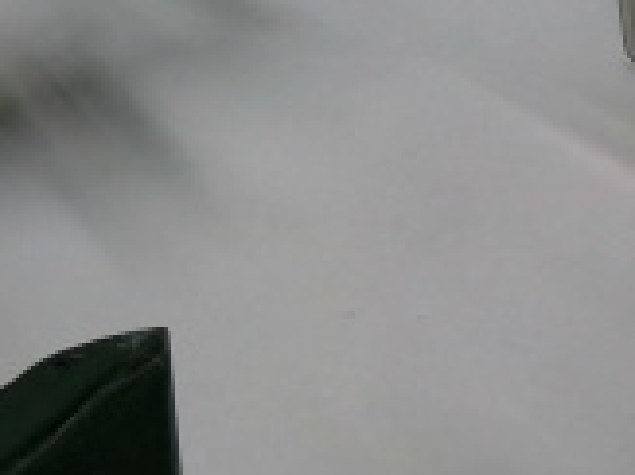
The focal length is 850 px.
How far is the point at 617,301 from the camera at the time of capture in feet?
0.717

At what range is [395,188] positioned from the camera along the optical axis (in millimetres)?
287

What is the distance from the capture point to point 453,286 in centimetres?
24.7

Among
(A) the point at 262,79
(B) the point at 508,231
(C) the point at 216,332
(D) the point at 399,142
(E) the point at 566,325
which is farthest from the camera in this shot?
(A) the point at 262,79

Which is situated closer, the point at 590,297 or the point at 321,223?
the point at 590,297

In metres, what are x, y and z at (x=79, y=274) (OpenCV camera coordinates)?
(-0.081, 0.014, 0.322)

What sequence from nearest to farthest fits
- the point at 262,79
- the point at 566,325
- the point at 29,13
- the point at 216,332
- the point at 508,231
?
the point at 566,325, the point at 508,231, the point at 216,332, the point at 262,79, the point at 29,13

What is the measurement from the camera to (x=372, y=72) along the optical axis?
34.1 centimetres

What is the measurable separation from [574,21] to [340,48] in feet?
0.323

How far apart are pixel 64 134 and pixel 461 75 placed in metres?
0.179

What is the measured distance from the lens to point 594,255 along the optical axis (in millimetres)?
233

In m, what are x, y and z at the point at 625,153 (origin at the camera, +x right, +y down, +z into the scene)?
(0.096, -0.027, 0.255)

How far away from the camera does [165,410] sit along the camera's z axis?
8.0 cm

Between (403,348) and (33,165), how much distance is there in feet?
0.697

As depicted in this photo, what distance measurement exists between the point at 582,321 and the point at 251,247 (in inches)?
4.76

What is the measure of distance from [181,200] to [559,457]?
0.600 ft

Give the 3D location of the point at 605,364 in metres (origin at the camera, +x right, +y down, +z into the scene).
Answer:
(0.074, 0.032, 0.207)

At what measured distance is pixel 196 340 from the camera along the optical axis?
0.902ft

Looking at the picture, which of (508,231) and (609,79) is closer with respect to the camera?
(508,231)

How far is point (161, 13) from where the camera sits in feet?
1.459

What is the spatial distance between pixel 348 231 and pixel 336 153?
0.042 meters

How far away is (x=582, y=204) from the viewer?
24.8 centimetres

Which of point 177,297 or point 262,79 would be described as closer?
point 177,297
